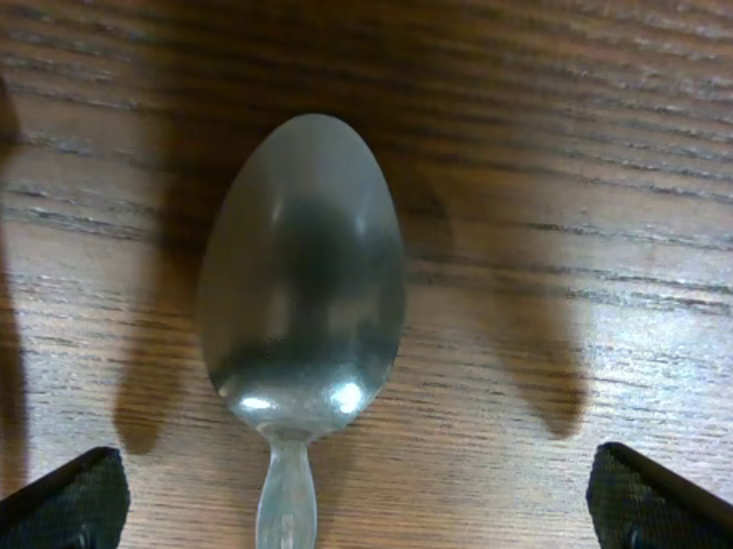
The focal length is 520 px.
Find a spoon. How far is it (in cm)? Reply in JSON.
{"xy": [301, 298], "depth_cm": 7.1}
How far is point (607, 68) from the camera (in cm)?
6.7
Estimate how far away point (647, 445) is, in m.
0.105
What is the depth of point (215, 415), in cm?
9.6
